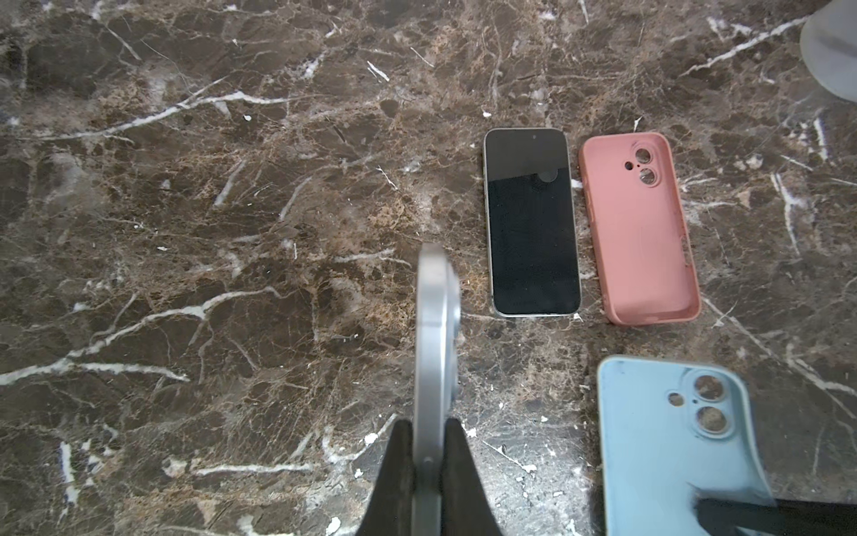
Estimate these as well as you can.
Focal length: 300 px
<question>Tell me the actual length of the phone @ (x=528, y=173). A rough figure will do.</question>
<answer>15cm.</answer>
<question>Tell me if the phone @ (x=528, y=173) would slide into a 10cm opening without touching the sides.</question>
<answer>Yes.</answer>
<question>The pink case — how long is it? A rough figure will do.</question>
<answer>15cm.</answer>
